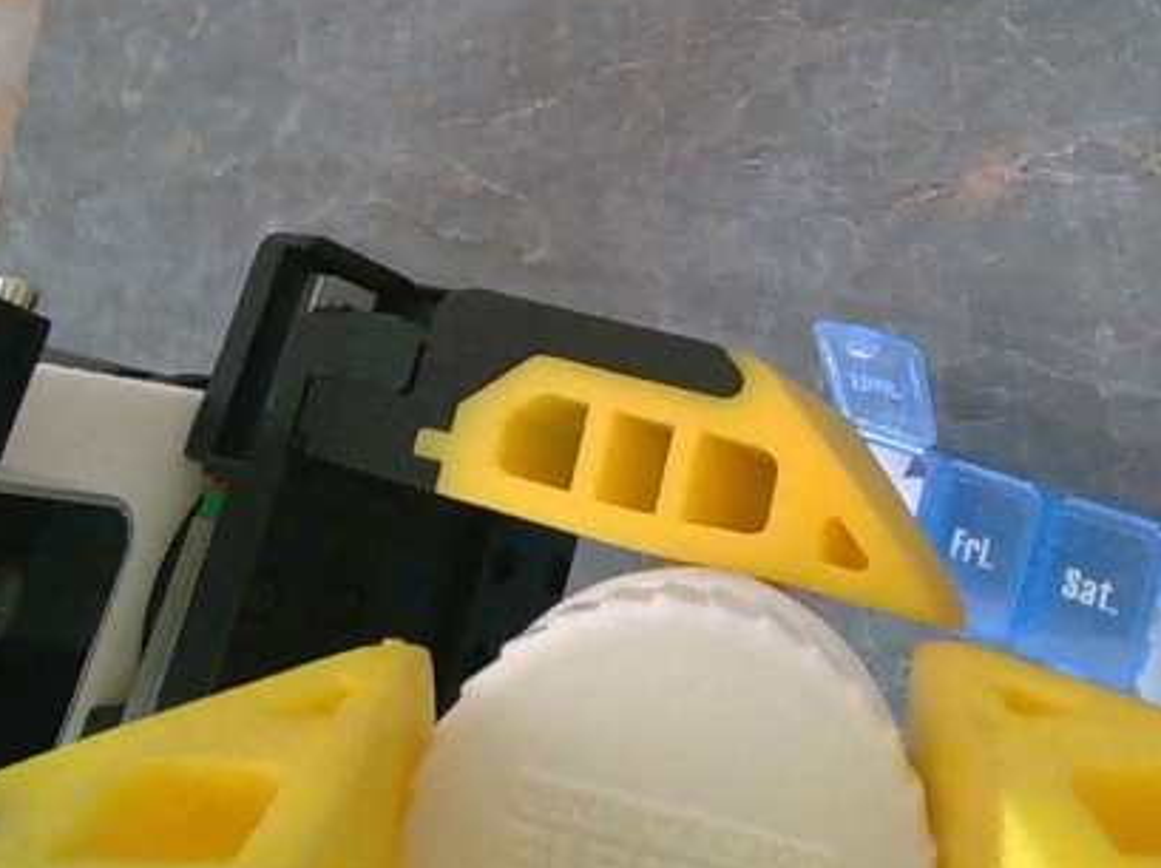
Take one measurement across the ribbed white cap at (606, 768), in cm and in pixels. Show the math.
Actual span ~ 3.6 cm
Edge pixels: (424, 768), (909, 768)
Apparent span = 909 - 424 = 485 px
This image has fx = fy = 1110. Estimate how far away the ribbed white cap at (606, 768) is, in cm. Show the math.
Distance = focal length * actual span / apparent span = 1110 * 3.6 / 485 = 8.2 cm
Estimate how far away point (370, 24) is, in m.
0.449
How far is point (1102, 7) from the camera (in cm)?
28.5
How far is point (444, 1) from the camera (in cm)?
42.4
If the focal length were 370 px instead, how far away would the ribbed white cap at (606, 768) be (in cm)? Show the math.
Distance = focal length * actual span / apparent span = 370 * 3.6 / 485 = 2.7 cm
